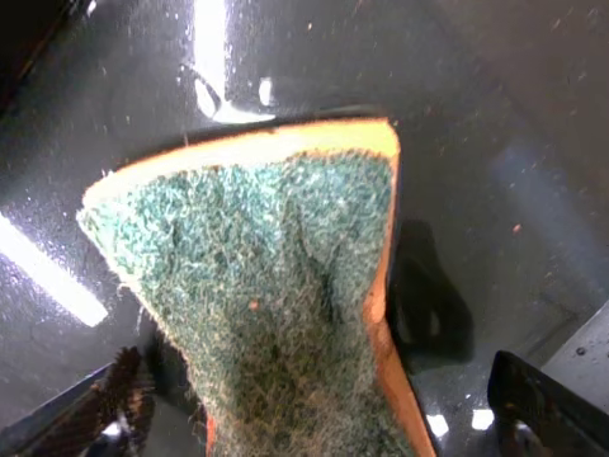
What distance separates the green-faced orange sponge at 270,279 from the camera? about 6.8 cm
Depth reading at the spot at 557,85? about 9.1 cm
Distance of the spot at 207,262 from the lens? about 6.8 cm
